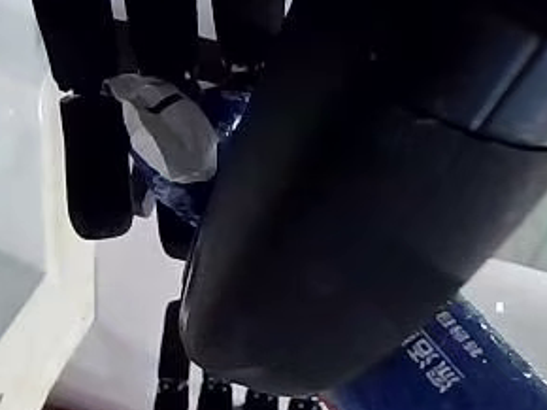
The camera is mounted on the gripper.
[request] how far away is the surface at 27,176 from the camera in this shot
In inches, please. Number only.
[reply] 18.6
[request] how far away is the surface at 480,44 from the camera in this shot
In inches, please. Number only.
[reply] 1.7
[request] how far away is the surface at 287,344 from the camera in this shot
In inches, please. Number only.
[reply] 2.6
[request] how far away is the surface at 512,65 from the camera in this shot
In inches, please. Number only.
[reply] 1.7
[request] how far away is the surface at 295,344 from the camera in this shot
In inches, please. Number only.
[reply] 2.6
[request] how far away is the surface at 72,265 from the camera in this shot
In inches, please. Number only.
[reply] 23.7
